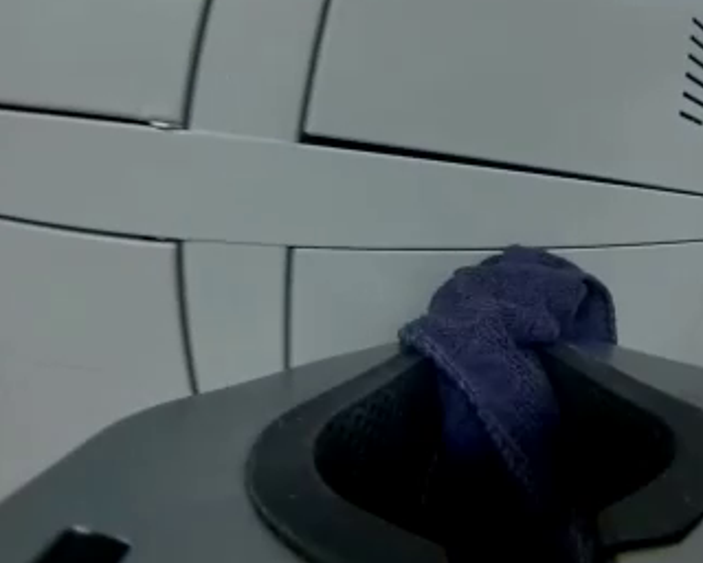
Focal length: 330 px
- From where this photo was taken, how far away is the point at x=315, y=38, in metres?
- 0.078 m
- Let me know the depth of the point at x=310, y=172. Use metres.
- 0.095 m
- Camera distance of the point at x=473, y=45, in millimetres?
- 80 mm
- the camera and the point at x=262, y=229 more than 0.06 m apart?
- Yes
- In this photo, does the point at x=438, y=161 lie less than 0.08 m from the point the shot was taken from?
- No
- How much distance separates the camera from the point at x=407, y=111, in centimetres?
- 8.9 cm
